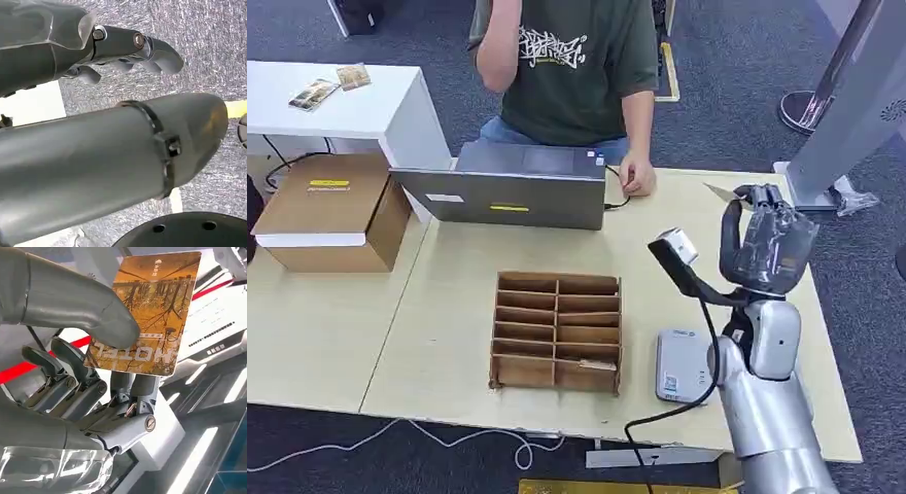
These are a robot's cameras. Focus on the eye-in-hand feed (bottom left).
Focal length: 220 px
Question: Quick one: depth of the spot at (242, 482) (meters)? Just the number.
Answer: 1.951

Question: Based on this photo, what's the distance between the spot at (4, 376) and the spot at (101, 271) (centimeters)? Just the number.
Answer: 90.4

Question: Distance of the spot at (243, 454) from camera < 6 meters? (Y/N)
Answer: Y

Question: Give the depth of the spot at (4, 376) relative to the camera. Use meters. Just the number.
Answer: 0.917

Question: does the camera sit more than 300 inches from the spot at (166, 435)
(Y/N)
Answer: N

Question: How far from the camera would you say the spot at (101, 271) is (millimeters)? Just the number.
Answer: 1435

